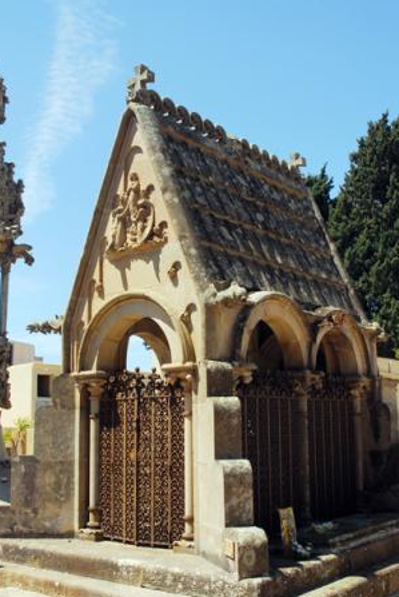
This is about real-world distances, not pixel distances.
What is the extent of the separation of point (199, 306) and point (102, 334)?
74.1 inches

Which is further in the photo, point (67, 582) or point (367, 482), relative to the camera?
point (367, 482)

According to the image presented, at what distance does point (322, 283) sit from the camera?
10785 mm

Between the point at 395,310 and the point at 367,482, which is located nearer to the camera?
the point at 367,482

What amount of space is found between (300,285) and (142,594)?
15.9ft

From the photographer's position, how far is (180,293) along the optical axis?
8.05 m

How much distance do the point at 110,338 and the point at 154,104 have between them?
314 centimetres

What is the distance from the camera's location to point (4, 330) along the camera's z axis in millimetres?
17472

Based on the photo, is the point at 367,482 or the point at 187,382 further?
the point at 367,482

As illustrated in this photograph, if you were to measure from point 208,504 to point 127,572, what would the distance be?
1.12m

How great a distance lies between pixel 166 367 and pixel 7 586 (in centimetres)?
315

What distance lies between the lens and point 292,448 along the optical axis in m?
9.07

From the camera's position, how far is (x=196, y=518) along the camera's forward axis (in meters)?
7.49

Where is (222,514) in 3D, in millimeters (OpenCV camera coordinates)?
(222, 2114, 6854)

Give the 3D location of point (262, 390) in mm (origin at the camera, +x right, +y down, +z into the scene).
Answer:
(774, 1135, 8652)

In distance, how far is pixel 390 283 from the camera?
115 feet

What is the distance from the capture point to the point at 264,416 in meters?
8.66

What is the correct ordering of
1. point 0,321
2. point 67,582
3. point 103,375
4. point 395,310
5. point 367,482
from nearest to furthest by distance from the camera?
point 67,582 → point 103,375 → point 367,482 → point 0,321 → point 395,310

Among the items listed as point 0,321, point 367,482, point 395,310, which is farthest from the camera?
point 395,310

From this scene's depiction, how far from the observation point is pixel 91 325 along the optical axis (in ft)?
30.1

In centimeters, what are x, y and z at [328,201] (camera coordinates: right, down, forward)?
(745, -560, 4044)

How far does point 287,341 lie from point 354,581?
122 inches

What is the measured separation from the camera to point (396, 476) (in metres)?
10.5
